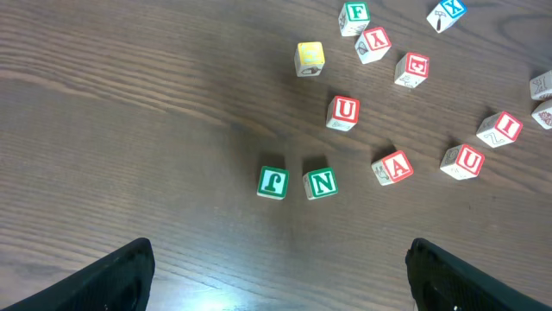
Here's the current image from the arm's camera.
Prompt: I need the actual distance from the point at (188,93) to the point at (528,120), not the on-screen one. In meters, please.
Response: 0.461

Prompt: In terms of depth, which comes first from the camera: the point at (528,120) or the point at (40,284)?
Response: point at (40,284)

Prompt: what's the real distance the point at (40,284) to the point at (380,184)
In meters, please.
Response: 0.390

